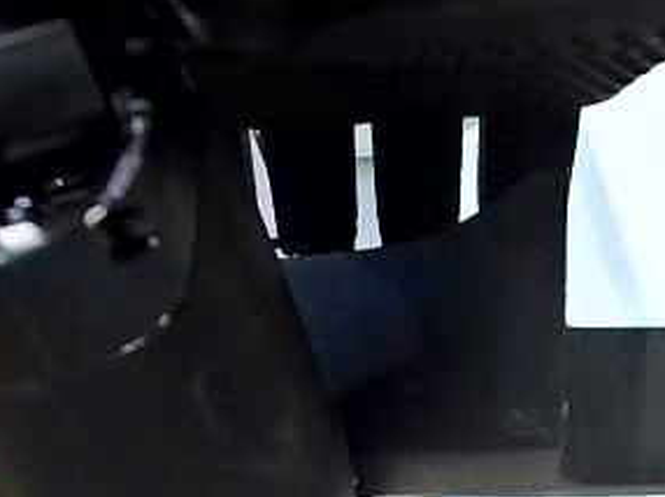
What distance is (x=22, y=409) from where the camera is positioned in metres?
0.057

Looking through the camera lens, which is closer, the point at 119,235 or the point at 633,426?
the point at 119,235

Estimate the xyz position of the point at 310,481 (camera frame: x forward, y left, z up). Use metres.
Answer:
(0.067, 0.002, -0.023)

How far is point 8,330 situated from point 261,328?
0.020 m

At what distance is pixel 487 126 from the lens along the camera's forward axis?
0.084 m

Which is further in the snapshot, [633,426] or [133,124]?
[633,426]

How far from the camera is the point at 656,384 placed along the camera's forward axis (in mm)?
84

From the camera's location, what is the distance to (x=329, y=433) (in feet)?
0.230

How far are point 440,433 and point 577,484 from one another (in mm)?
20

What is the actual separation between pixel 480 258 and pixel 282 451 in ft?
0.113

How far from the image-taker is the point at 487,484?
0.080m

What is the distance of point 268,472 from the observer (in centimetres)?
6.4

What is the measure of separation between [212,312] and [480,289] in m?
0.037

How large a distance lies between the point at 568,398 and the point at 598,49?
4.1 centimetres

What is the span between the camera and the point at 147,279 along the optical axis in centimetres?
5.5

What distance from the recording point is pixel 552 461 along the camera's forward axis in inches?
3.07

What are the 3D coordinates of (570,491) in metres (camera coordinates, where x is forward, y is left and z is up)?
(0.083, -0.030, -0.030)

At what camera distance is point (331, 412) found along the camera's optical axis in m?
0.072

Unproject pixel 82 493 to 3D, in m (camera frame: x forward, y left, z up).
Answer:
(0.061, 0.023, -0.022)
